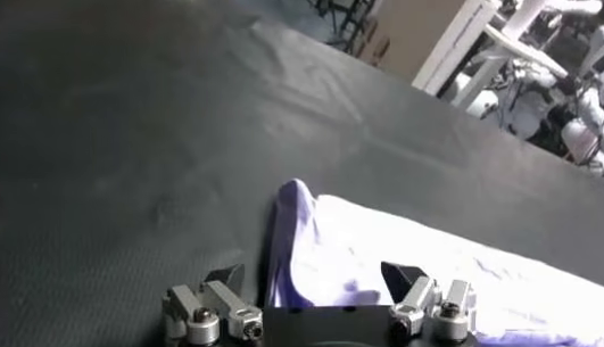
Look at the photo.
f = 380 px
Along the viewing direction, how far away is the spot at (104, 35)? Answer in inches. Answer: 13.1 inches.
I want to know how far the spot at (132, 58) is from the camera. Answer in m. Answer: 0.328 metres.
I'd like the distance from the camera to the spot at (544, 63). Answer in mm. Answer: 1353 millimetres.
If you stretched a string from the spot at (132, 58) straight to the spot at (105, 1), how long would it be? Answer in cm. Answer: 9.6 centimetres.
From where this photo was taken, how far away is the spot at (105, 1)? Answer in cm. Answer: 37.3 centimetres.
